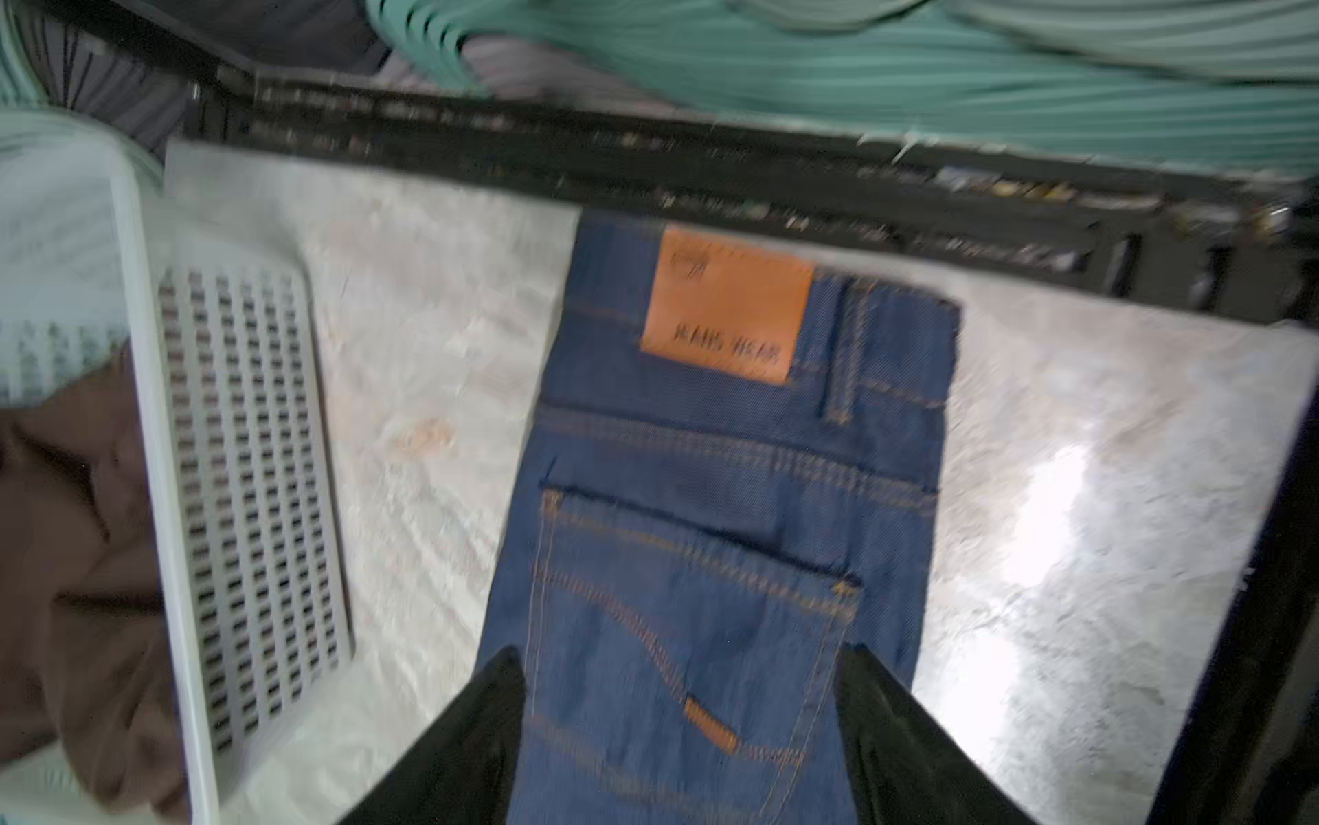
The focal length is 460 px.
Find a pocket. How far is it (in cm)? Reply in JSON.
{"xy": [684, 637], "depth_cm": 24.9}
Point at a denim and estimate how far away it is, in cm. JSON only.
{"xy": [721, 534], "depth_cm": 24.3}
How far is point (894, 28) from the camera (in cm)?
16.6
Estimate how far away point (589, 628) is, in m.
0.265
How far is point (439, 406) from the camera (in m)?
0.295
